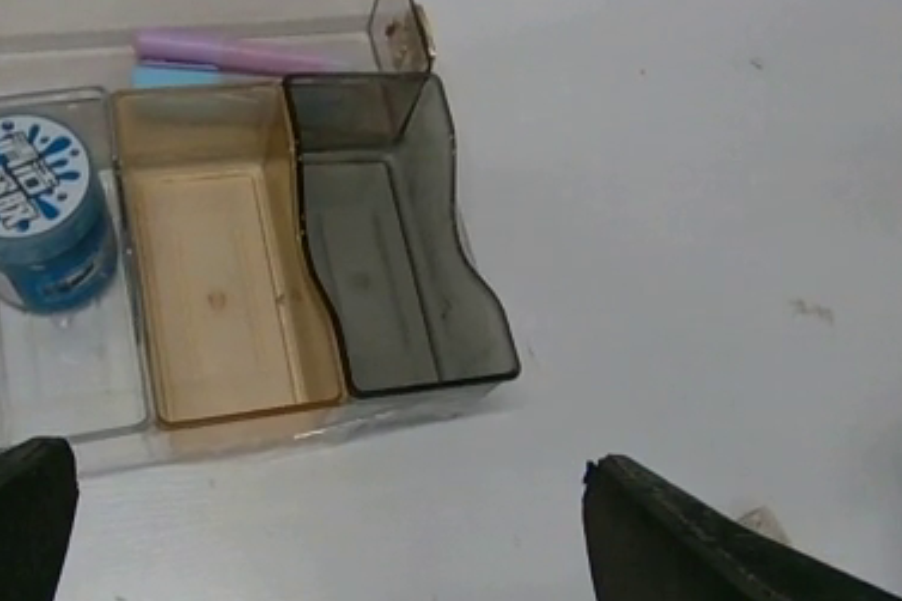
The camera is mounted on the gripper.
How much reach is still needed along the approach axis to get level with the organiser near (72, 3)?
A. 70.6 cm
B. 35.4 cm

B

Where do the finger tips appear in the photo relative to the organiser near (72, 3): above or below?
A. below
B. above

A

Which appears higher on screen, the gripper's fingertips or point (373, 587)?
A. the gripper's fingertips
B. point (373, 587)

A

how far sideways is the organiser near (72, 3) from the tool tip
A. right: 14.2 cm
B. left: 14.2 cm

B

